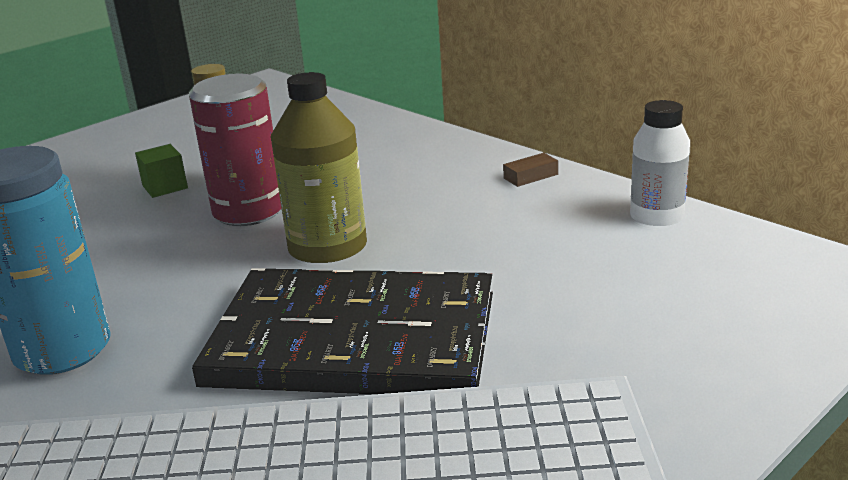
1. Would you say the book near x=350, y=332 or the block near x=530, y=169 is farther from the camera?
the block
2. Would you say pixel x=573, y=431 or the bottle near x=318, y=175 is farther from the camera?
the bottle near x=318, y=175
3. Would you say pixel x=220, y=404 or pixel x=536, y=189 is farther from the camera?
pixel x=536, y=189
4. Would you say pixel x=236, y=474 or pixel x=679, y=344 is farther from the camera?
pixel x=679, y=344
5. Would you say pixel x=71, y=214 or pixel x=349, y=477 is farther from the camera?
pixel x=71, y=214
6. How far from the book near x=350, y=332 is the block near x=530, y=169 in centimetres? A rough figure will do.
30cm
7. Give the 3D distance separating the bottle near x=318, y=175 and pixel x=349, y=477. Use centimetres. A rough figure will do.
28cm
